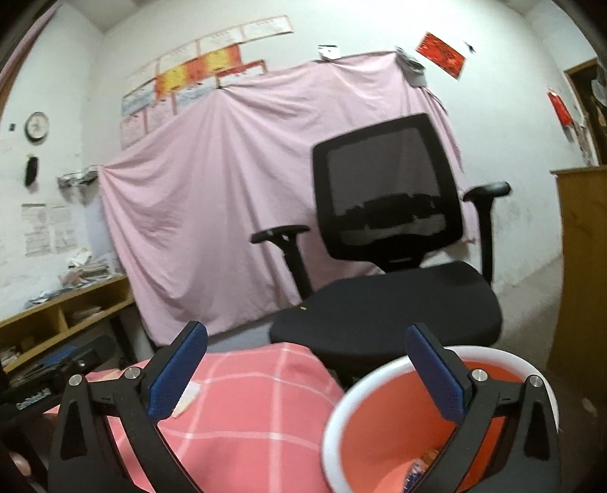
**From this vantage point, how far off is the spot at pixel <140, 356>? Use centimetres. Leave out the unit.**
111.4

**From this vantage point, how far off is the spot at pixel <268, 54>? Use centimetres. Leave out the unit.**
97.6

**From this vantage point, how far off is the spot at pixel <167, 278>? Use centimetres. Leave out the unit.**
103.2

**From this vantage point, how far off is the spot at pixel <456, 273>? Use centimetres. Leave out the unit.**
48.8

